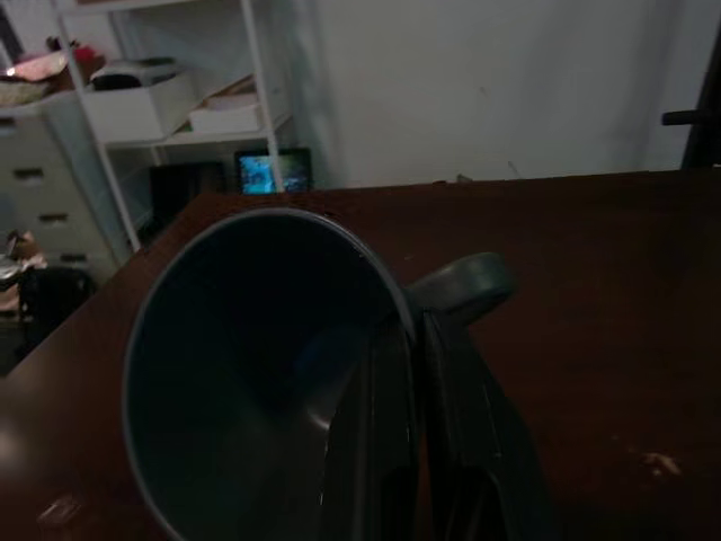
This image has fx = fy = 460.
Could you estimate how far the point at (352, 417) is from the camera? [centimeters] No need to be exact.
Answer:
Approximately 7 centimeters.
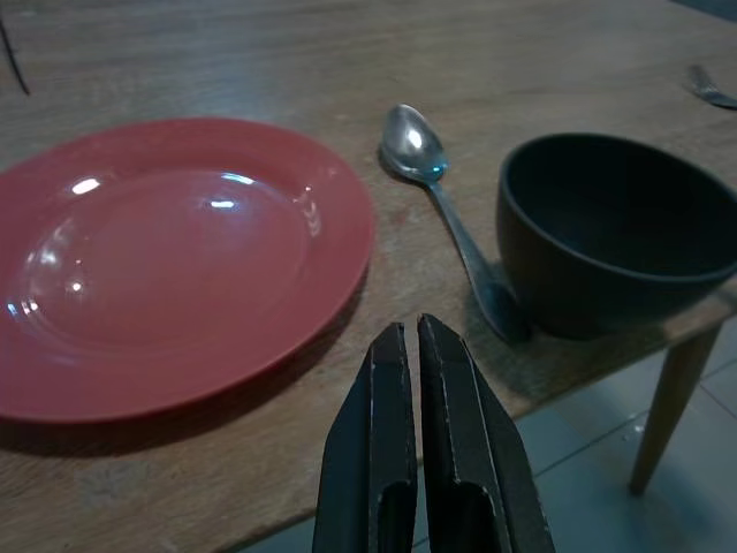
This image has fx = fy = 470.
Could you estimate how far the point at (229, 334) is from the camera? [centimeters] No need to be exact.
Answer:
Approximately 20 centimeters.
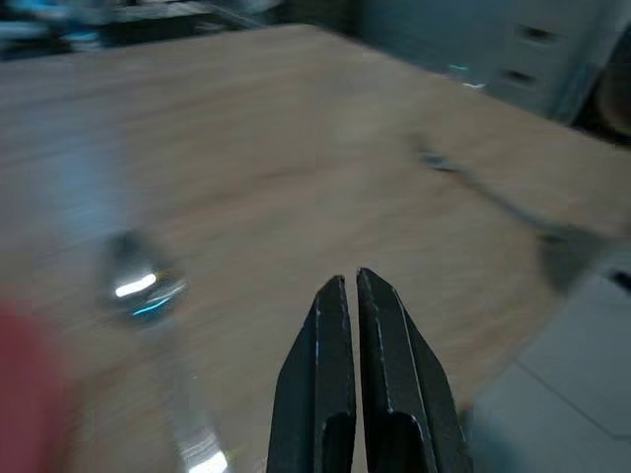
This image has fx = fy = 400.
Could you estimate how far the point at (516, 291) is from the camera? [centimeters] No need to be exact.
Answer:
Approximately 28 centimeters.
